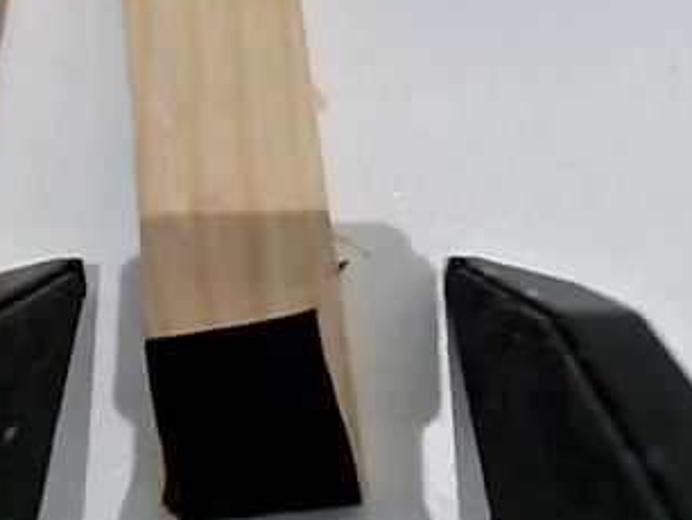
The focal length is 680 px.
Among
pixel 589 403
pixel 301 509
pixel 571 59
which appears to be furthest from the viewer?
pixel 571 59

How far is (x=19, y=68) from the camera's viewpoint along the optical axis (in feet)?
0.376

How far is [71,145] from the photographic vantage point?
112 millimetres

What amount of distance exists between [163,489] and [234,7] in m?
0.073

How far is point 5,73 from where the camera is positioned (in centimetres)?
11.4

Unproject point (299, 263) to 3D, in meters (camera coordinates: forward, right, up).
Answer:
(0.097, -0.007, 0.000)

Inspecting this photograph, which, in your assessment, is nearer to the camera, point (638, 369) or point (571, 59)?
point (638, 369)

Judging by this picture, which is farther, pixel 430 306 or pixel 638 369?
pixel 430 306

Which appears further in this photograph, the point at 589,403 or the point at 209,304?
the point at 209,304

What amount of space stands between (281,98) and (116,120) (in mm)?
31

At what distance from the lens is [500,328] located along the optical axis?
89 millimetres

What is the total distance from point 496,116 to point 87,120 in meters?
0.068

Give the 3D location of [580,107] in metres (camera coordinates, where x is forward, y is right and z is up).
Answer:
(0.113, 0.037, 0.024)

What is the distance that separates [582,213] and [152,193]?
65 millimetres

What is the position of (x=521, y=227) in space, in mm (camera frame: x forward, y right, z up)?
(109, 26, 5)

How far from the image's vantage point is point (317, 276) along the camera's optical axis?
97 mm

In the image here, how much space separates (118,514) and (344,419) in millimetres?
37

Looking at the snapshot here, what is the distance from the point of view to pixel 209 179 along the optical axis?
9.9 centimetres

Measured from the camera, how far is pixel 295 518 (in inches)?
3.85

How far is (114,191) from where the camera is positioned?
11.0cm

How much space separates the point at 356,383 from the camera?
0.102m

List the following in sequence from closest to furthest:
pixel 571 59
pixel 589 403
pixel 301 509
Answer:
1. pixel 589 403
2. pixel 301 509
3. pixel 571 59
